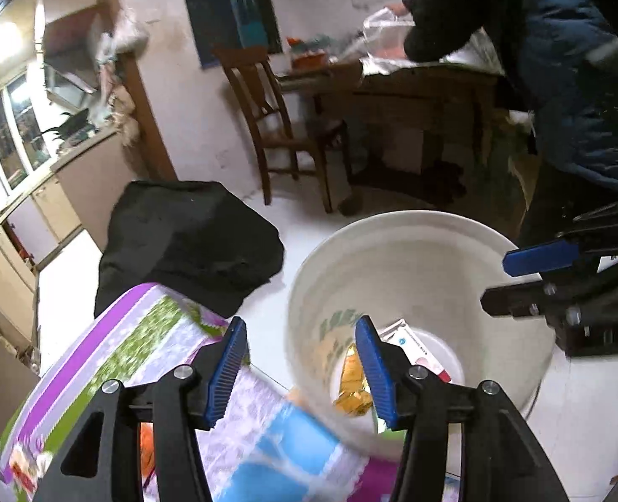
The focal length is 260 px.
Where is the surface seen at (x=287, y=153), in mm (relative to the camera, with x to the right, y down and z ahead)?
(-144, -654, 1648)

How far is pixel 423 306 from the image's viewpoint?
33.0cm

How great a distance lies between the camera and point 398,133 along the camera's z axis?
995 mm

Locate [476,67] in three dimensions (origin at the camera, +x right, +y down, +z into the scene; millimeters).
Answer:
(349, -378, 343)

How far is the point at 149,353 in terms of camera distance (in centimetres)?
24.3

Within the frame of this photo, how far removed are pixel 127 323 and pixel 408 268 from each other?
38.1 cm

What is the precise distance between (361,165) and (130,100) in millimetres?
1293

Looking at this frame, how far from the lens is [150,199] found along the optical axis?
102.4 centimetres

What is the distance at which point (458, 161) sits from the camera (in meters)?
1.283

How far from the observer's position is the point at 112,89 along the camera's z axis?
2.567ft

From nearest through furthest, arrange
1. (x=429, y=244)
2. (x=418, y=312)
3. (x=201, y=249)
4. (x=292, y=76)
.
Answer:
(x=429, y=244), (x=418, y=312), (x=292, y=76), (x=201, y=249)

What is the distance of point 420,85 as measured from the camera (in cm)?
43.8

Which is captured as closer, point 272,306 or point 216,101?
point 272,306

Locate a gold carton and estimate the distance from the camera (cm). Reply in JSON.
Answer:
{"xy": [351, 383], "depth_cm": 31.5}

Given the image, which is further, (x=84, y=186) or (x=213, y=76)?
(x=213, y=76)

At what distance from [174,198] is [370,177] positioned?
910 millimetres

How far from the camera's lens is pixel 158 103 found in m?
0.929

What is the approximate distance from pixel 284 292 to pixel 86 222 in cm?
117.2
